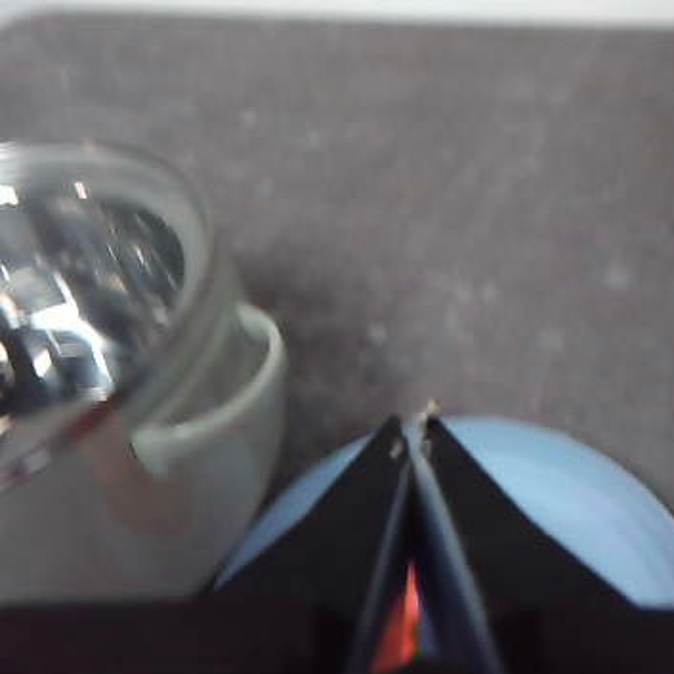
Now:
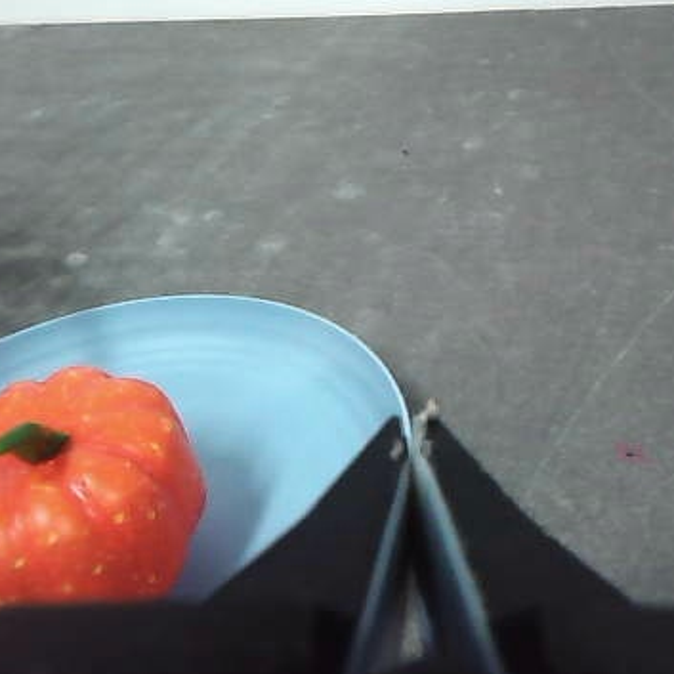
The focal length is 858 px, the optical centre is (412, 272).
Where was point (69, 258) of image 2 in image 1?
[371, 334]
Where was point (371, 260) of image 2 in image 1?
[649, 372]
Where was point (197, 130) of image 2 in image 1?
[464, 178]
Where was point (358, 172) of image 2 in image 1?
[626, 253]
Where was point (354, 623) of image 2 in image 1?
on the gripper
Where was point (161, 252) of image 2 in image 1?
[450, 336]
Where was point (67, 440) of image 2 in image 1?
hidden
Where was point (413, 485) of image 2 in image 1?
on the gripper
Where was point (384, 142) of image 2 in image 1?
[650, 213]
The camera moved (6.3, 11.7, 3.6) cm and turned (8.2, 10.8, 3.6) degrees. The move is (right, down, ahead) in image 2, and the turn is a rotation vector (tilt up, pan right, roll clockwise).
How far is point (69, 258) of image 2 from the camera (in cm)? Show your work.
Match in image 1: (371, 334)
Lens distortion: small
Corrected for the turn = (371, 334) rotated by (-8.2, -10.8, -3.6) degrees = (211, 471)
Disparity in y = 471 - 258 = 213 px
Pixels from centre = 471 - 272 = 199 px
Depth = (focal length × move down - pixels from centre × move ahead) / disparity = (858 × 11.7 - 199 × 3.6) / 213 = (10038.6 - 716.4) / 213 = 9322.2 / 213 = 43.8 cm
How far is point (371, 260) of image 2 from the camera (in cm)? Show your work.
Match in image 1: (649, 372)
Lens distortion: small
Corrected for the turn = (649, 372) rotated by (-8.2, -10.8, -3.6) degrees = (495, 484)
Disparity in y = 484 - 260 = 224 px
Pixels from centre = 484 - 272 = 212 px
Depth = (focal length × move down - pixels from centre × move ahead) / disparity = (858 × 11.7 - 212 × 3.6) / 224 = (10038.6 - 763.2) / 224 = 9275.4 / 224 = 41.4 cm
